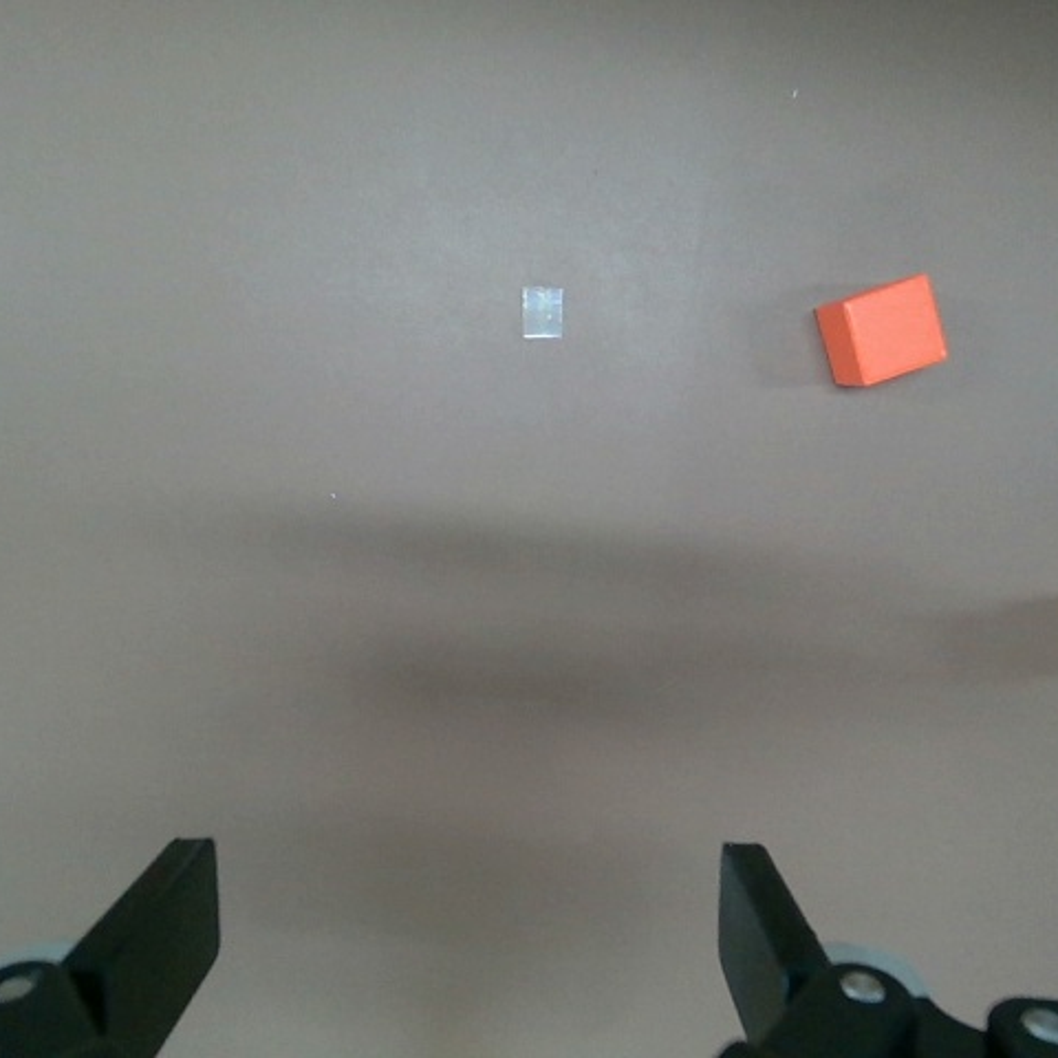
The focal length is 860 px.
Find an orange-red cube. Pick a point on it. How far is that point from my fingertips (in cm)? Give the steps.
Where the fingertips would meet: pixel (471, 861), depth ≈ 16.4 cm
Orange-red cube: pixel (882, 331), depth ≈ 47.8 cm
Forward = object depth − fingertip depth = 47.8 − 16.4 = 31.4 cm
Right of the fingertips ≈ 21.2 cm
Down from the fingertips ≈ -17.9 cm
Distance = √(forward² + right² + down²) = √(31.4² + 21.2² + (-17.9)²) = 41.9 cm
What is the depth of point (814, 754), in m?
0.575
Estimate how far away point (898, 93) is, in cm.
49.9
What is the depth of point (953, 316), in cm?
52.3
